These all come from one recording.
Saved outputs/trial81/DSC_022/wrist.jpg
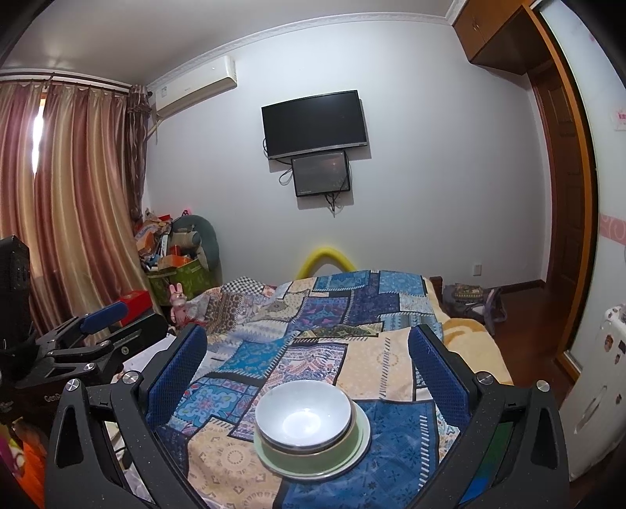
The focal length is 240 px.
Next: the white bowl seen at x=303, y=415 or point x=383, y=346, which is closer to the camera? the white bowl seen at x=303, y=415
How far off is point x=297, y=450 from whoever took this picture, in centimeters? approx. 25.1 centimetres
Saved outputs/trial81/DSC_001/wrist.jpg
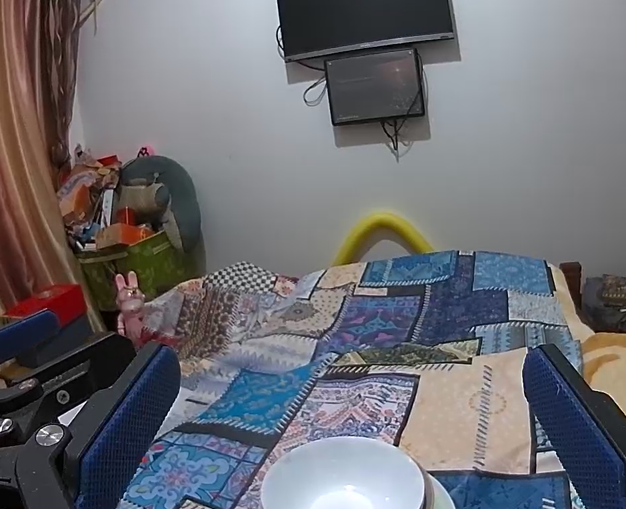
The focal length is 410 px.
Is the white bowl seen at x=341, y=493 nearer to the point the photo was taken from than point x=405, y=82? yes
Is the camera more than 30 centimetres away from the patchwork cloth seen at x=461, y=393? yes
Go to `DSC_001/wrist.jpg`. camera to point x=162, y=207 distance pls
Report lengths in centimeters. approx. 188.9 centimetres
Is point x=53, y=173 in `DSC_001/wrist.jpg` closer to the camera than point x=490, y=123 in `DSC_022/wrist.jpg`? no
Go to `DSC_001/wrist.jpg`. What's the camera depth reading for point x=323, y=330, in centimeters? approx. 92.9 centimetres
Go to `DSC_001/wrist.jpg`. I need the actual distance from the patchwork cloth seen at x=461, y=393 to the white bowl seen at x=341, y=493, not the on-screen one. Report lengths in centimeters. approx. 25.5 centimetres
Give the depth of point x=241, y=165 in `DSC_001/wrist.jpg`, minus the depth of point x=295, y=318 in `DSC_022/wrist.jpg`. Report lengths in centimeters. 101.0 centimetres
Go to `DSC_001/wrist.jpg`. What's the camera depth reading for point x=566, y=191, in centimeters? approx. 153.4 centimetres
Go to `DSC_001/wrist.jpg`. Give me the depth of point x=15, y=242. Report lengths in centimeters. approx. 153.1 centimetres
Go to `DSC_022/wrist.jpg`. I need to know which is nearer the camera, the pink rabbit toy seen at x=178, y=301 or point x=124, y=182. the pink rabbit toy seen at x=178, y=301
